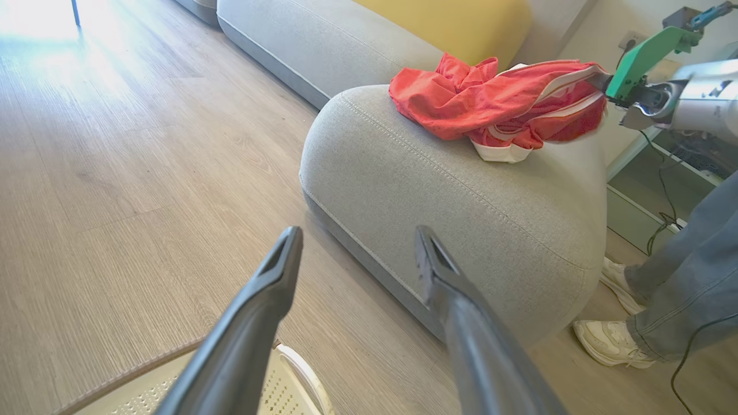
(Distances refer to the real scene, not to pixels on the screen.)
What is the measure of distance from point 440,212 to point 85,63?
1.218 meters

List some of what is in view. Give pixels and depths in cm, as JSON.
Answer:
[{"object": "red clothing", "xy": [478, 98], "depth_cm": 44.5}]

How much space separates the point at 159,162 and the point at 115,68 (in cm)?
52.4

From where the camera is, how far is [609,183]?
1.311 meters

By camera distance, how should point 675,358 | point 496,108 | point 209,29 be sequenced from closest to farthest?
point 496,108 → point 675,358 → point 209,29

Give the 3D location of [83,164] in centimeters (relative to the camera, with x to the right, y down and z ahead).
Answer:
(-63.9, -7.5, 61.7)

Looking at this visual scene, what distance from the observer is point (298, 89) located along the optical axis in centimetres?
115.1

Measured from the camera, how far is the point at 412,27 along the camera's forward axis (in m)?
1.358

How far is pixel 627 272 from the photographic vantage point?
35.73 inches

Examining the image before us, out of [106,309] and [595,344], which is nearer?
[106,309]

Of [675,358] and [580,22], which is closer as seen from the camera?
[675,358]

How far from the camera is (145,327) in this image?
1.455ft

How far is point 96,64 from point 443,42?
1.340 meters

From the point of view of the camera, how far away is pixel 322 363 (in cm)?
49.3

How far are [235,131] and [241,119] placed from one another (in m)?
0.089

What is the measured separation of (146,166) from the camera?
2.219 feet

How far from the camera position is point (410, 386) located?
0.515m

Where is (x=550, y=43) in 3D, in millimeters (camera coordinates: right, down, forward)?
(888, -745, 1326)
